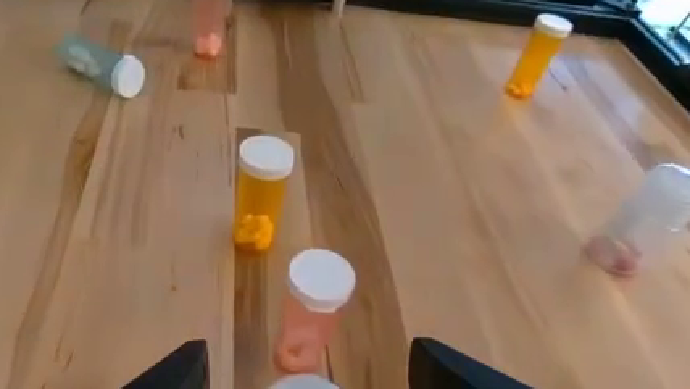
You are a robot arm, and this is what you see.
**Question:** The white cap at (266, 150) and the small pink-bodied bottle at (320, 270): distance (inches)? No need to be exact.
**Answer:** Approx. 3in.

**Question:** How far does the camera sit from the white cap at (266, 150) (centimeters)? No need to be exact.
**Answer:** Approx. 25cm.

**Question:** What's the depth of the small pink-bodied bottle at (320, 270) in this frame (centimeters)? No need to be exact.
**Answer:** Approx. 20cm.

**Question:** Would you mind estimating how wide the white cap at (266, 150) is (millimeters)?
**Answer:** Approx. 26mm.

